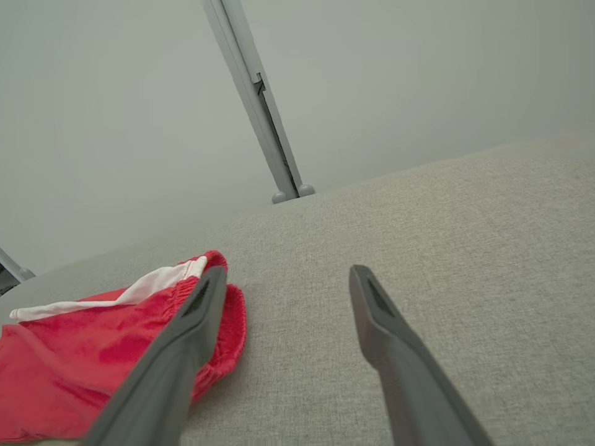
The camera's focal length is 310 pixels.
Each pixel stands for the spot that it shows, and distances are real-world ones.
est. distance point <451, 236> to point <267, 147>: 53 centimeters
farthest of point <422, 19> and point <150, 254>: point <422, 19>
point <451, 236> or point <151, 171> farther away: point <151, 171>
